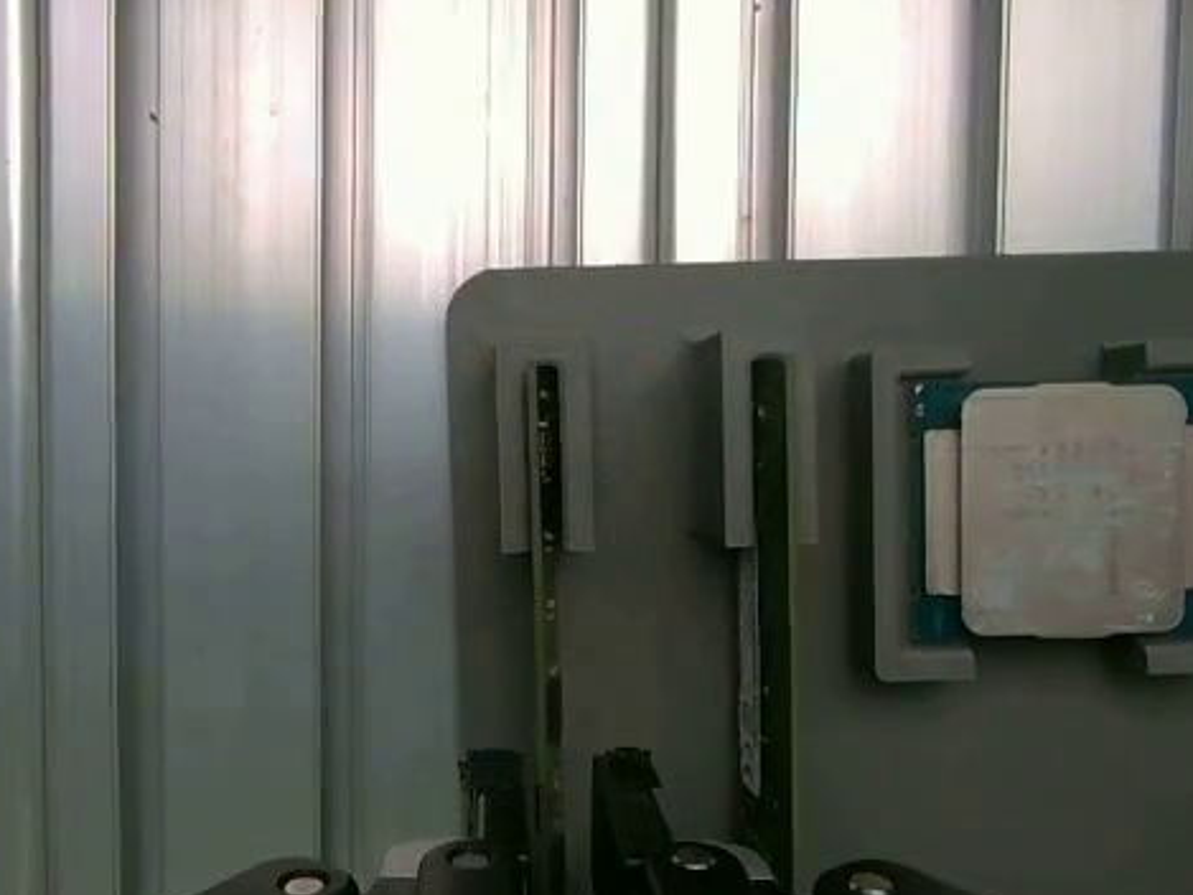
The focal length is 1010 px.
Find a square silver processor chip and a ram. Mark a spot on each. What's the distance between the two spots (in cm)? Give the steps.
Square silver processor chip: pixel (1077, 509), depth ≈ 16.8 cm
Ram: pixel (545, 591), depth ≈ 16.5 cm
Difference across the image ≈ 9.1 cm
Depth difference = 16.8 - 16.5 = 0.3 cm
Straight-line distance = √(difference across the image² + depth difference²) = √(9.1² + 0.3²) = 9.1 cm
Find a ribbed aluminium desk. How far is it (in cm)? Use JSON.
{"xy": [64, 491], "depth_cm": 19.2}
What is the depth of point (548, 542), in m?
0.165
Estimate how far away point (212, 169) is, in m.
0.190
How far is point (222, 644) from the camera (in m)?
0.192
